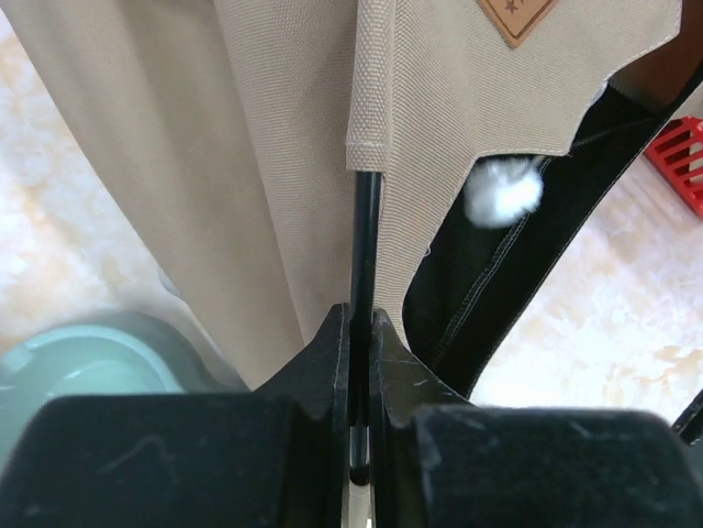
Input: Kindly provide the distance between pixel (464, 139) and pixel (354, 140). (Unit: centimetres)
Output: 5.1
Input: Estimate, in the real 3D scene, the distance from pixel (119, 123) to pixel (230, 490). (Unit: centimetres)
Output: 23.3
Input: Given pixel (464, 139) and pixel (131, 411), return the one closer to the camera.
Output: pixel (131, 411)
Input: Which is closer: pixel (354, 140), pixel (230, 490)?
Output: pixel (230, 490)
